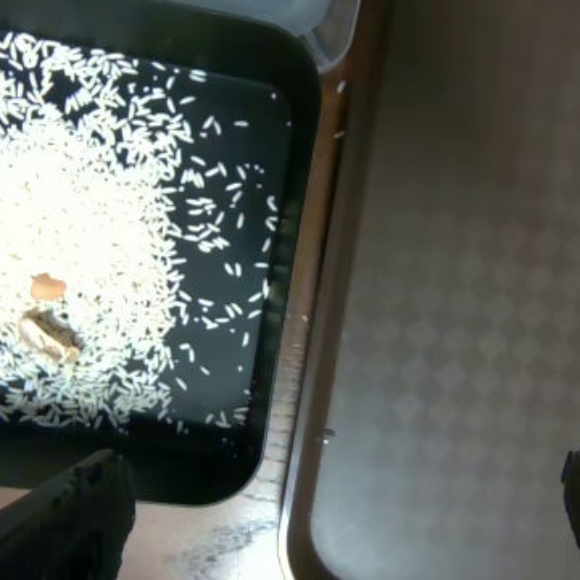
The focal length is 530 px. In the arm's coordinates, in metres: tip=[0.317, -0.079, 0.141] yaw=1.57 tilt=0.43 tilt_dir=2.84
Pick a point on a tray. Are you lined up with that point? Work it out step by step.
Tray: pixel (569, 276)
Where the gripper would land: (300, 349)
Error right in the picture ≈ 0.131 m
Error up in the picture ≈ 0.035 m
Picture right, in the arm's axes = (cos(yaw), sin(yaw)) = (cos(1.57), sin(1.57)) = (0.001, 1.000)
Picture up, in the arm's axes = (-sin(yaw), cos(yaw)) = (-1.000, 0.001)
Move = error right · picture right + error up · picture up = 0.131 · (0.001, 1.000) + 0.035 · (-1.000, 0.001) = (-0.035, 0.131) m
Target = tip + move = (0.317, -0.079) + (-0.035, 0.131) = (0.282, 0.052) m
Distance to move = √((-0.035)² + 0.131²) = 0.136 m
Lined up (within 0.02 m)? 0.136 ≥ 0.02, so no
